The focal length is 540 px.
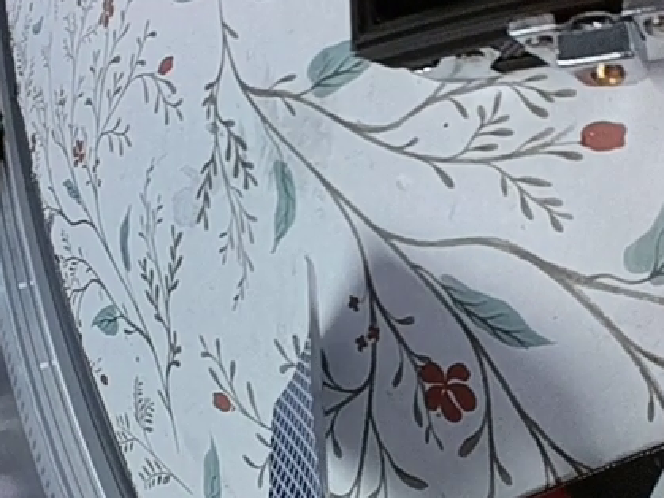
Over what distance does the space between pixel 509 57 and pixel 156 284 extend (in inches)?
6.40

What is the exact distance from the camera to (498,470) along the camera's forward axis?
112 mm

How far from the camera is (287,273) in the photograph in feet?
0.516

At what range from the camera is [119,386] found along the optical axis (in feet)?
0.786

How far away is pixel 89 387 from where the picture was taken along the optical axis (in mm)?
289

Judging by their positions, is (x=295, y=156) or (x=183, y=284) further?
(x=183, y=284)

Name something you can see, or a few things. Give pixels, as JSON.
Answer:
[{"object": "single card", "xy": [297, 459]}]

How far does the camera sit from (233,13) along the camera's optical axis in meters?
0.173

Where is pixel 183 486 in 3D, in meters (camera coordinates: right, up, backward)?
(-0.062, -0.098, -0.204)

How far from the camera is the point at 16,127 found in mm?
360

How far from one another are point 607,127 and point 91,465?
0.305m

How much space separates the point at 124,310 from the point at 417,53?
0.612 feet

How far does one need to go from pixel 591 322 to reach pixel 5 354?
0.448 metres

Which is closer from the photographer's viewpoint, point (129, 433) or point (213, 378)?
point (213, 378)

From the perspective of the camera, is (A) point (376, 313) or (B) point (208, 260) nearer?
(A) point (376, 313)

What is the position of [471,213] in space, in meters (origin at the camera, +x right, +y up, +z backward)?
(0.031, 0.008, -0.117)

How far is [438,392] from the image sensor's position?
123mm

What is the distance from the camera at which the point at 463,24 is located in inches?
3.21
